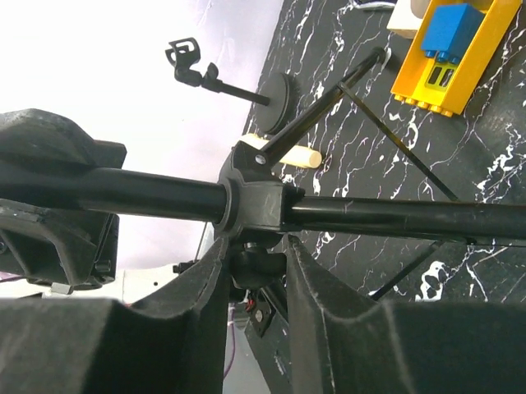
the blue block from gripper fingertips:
27.2 cm
